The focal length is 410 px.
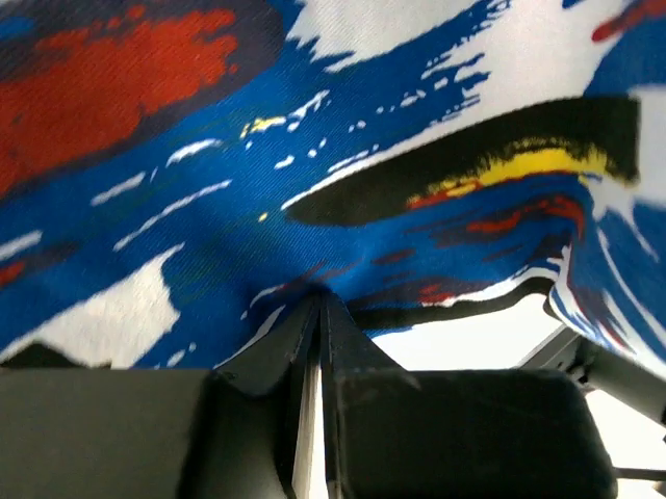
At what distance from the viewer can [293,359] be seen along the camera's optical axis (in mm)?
86

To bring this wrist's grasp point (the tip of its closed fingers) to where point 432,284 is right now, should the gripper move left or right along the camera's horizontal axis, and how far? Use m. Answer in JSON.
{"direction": "right", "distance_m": 0.047}

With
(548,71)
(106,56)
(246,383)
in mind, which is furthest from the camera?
(548,71)

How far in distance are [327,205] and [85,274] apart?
0.076 meters

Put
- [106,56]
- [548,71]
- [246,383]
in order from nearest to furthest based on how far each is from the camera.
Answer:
[246,383] < [106,56] < [548,71]

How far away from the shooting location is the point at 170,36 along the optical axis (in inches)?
3.95

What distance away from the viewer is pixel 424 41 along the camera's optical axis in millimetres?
125

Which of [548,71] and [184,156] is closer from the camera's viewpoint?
[184,156]

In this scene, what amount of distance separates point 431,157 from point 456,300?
0.069 metres

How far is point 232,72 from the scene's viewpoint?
4.32 inches

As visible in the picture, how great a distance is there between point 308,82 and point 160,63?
0.132 ft

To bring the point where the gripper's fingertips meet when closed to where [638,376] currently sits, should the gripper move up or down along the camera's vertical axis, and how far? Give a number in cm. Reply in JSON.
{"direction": "down", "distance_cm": 6.7}

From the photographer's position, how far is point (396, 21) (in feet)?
0.388

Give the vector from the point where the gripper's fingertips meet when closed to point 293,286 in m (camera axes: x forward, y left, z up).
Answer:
(-0.003, 0.009, 0.005)

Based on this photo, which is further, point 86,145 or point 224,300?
point 224,300

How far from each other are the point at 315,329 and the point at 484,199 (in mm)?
91

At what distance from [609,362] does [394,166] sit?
0.837 feet

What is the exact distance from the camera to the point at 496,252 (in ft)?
0.583

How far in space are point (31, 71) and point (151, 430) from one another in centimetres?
9.9

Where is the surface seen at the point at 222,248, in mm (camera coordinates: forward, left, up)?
(129, 36, 2)

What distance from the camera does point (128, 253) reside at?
0.118 meters

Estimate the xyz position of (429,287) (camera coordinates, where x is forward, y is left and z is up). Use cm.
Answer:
(17.2, -3.9, -1.4)

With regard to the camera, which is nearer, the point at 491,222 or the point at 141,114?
the point at 141,114

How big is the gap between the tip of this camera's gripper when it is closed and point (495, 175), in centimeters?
8.5

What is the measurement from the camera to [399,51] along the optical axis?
0.406 ft

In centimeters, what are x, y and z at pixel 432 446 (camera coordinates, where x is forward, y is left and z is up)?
(3.0, -0.7, -1.4)

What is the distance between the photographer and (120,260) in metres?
0.117
